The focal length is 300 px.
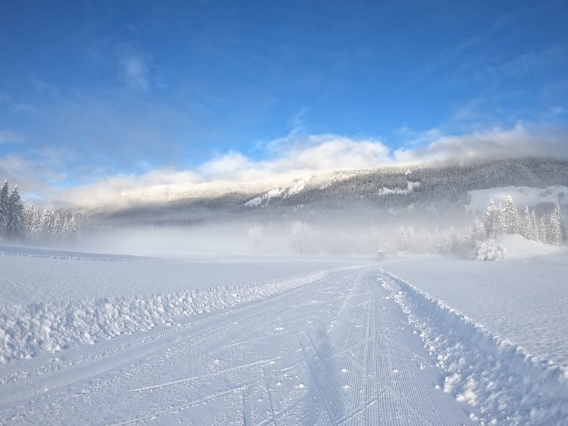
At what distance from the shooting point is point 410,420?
4.27 m

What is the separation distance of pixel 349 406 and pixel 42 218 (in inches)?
3697

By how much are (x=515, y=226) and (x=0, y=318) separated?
7470 cm

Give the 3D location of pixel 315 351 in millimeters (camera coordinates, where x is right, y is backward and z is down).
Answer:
(756, -7089, 3261)

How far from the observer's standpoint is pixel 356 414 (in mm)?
4433

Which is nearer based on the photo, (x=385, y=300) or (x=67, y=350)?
(x=67, y=350)

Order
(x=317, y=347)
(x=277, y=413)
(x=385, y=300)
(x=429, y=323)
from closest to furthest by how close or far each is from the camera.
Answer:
(x=277, y=413) < (x=317, y=347) < (x=429, y=323) < (x=385, y=300)

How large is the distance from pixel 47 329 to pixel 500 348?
1070 centimetres

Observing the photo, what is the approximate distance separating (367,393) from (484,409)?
1747mm

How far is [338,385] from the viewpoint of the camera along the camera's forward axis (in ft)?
17.3

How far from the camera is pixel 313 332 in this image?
8.67m

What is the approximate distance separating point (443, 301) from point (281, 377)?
29.6 feet

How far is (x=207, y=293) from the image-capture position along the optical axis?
14259 mm

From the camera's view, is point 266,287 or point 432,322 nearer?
point 432,322

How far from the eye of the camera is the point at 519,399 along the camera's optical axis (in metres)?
4.48

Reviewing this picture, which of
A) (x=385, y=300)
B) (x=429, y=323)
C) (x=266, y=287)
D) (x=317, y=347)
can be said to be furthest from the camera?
(x=266, y=287)

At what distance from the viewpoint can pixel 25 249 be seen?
33.8 m

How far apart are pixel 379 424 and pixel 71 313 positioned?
28.9 feet

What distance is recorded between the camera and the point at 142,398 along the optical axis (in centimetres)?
503

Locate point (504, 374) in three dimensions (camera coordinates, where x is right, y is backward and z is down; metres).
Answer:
(3.95, -5.22, 2.90)

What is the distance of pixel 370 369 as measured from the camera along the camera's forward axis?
237 inches

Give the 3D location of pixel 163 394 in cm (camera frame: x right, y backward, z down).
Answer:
(-199, -514, 302)

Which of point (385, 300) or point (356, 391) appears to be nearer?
point (356, 391)
